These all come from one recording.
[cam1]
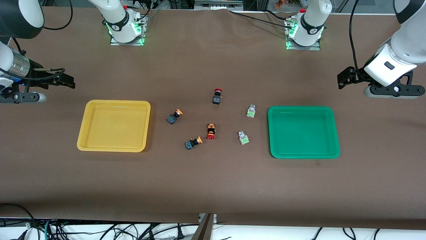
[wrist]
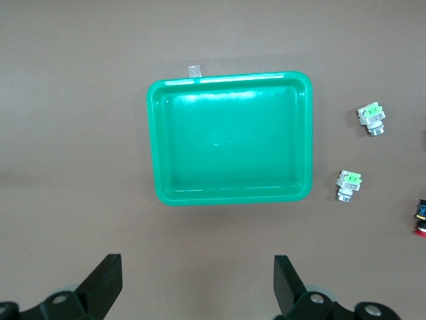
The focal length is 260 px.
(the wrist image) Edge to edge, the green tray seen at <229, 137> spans 334 mm.
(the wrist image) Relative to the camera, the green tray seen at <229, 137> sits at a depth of 563 mm.
